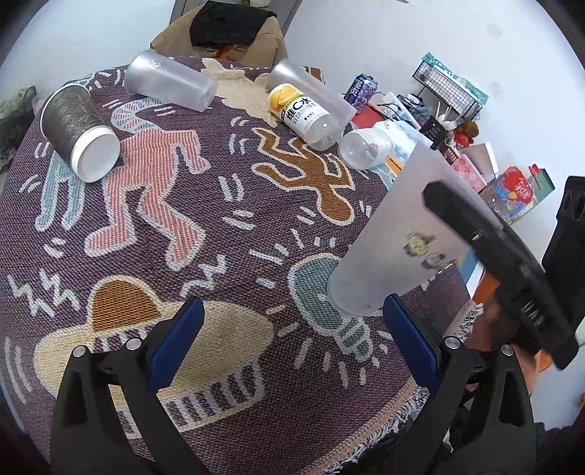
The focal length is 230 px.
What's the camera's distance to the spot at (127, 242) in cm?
16.6 centimeters.
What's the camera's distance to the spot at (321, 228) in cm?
26.5 centimeters.
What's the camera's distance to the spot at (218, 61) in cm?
36.6 centimeters.
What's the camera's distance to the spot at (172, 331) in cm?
7.9 centimeters.
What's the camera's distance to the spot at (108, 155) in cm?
17.2 centimeters.
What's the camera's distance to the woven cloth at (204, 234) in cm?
20.3 centimeters.
